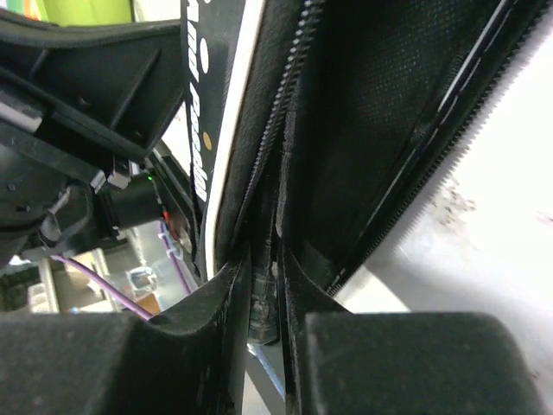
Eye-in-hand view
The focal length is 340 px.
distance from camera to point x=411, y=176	10.9 centimeters
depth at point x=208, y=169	16.1 centimeters
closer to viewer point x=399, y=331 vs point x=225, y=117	Point x=399, y=331
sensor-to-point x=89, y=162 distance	16.7 centimeters
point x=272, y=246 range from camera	14.6 centimeters
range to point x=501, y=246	9.5 centimeters
